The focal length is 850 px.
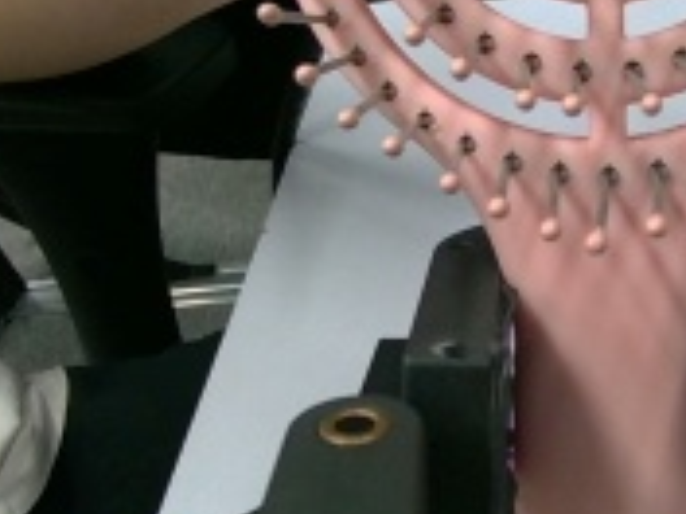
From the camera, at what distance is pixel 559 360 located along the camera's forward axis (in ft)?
0.27

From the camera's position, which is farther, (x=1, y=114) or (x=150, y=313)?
(x=150, y=313)

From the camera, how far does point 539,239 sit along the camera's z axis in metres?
0.08

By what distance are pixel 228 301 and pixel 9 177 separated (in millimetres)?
774

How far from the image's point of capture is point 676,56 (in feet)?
0.24

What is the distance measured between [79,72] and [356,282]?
173 mm

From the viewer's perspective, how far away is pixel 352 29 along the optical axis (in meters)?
0.08

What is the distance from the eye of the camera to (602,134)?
0.240ft

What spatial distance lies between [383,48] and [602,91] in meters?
0.02

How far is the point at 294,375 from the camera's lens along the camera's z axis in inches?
11.49

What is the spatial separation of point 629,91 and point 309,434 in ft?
0.13

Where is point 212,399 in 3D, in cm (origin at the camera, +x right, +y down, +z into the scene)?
(-4.1, 4.7, 29.5)

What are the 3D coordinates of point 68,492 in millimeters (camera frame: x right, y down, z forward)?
(-104, 92, 361)

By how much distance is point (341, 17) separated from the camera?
8.4 centimetres

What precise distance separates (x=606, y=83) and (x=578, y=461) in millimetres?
38

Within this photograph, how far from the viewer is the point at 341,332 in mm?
301

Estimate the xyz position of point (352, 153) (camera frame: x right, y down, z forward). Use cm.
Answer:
(0.6, -4.6, 38.2)

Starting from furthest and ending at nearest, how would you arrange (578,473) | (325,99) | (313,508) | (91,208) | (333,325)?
(91,208) → (325,99) → (333,325) → (578,473) → (313,508)

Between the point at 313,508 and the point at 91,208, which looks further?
the point at 91,208

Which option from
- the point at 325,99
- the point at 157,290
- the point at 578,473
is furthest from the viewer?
the point at 157,290

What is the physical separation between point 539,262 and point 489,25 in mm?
23

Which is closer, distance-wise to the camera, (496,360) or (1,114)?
(496,360)

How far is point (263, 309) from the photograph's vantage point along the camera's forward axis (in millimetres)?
323
